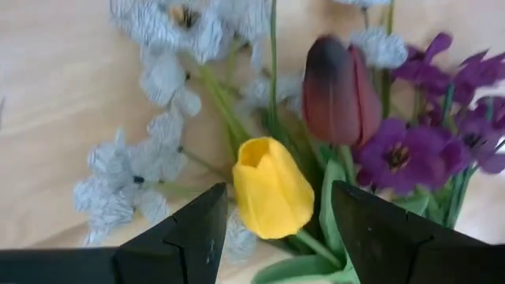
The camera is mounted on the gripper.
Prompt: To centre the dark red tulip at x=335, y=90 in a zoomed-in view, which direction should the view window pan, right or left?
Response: Right.

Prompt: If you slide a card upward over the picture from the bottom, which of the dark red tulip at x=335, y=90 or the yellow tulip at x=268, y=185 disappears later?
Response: The dark red tulip.

